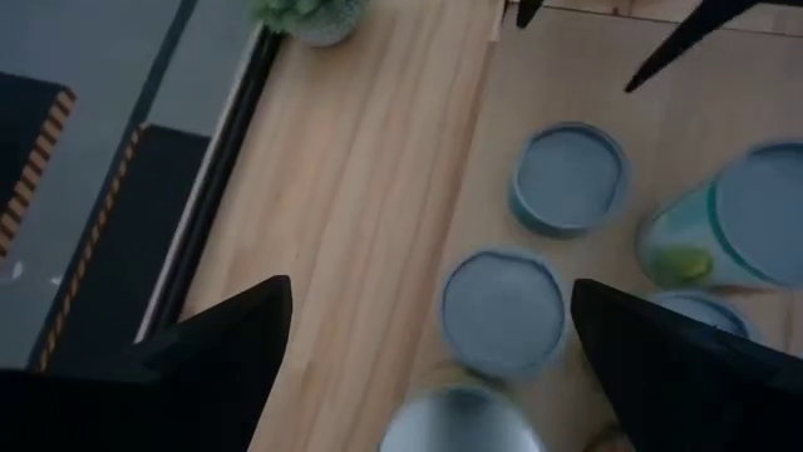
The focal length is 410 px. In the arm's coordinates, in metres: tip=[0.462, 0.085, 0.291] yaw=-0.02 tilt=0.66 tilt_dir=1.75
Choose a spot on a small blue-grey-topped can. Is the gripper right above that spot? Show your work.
Small blue-grey-topped can: at (570, 181)
Where the gripper would land: (455, 324)
Offset right in the picture ≈ 0.068 m
Offset up in the picture ≈ 0.081 m
Picture right, in the arm's axes = (cos(yaw), sin(yaw)) = (cos(-0.02), sin(-0.02)) = (1.000, -0.020)
Picture up, in the arm's axes = (-sin(yaw), cos(yaw)) = (0.020, 1.000)
Move = offset right · picture right + offset up · picture up = 0.068 · (1.000, -0.020) + 0.081 · (0.020, 1.000) = (0.070, 0.080) m
Target = tip + move = (0.462, 0.085) + (0.070, 0.080) = (0.532, 0.165) m
Length of the move = √(0.070² + 0.080²) = 0.106 m
Lined up (within 0.02 m)? 0.106 ≥ 0.02, so no
